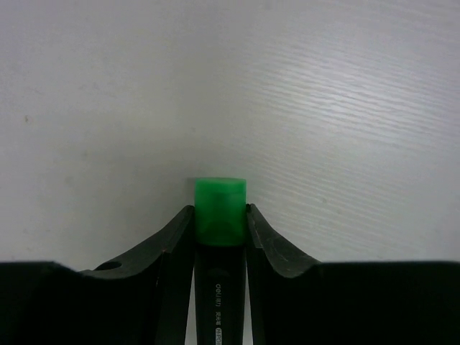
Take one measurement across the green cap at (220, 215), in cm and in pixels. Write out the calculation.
True size ≈ 3.1 cm
Edge pixels: (220, 178), (220, 246)
Apparent size = 246 − 178 = 68 px
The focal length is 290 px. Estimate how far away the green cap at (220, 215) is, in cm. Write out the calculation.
Depth = focal length × true size ÷ apparent size = 290 × 3.1 ÷ 68 = 13.2 cm
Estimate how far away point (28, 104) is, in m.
0.15
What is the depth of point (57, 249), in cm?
16.5
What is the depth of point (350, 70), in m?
0.14
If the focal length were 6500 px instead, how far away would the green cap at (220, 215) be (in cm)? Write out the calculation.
Depth = focal length × true size ÷ apparent size = 6500 × 3.1 ÷ 68 = 296.3 cm
